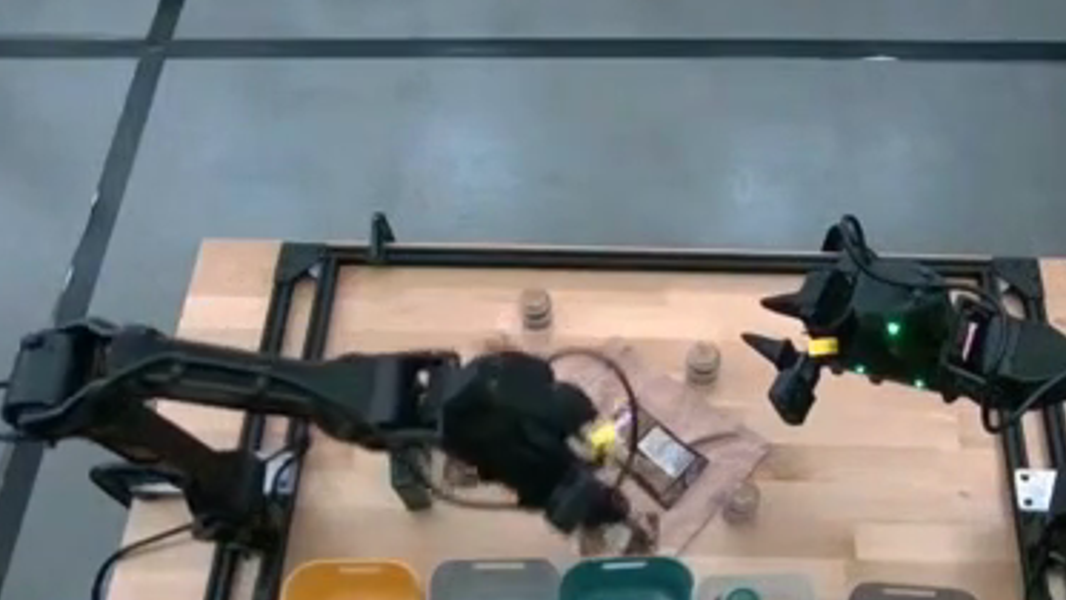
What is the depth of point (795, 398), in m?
0.837
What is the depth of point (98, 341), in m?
0.725
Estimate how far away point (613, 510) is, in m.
0.854
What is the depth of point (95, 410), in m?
0.681
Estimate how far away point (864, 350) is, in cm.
81.7
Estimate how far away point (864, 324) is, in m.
0.832
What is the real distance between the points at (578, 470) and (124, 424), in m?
0.384
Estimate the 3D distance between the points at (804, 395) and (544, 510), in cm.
26.6
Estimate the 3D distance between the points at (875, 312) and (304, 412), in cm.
46.6
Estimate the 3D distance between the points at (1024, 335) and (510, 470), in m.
0.449
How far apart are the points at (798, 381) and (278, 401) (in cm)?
44.6
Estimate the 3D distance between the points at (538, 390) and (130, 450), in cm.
36.9
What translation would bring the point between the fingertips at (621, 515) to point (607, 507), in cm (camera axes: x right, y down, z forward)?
-1.3, -1.0, -2.0
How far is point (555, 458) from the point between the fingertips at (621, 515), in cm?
10.3
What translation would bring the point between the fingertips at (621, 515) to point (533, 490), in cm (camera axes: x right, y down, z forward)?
-7.7, -3.0, -6.4
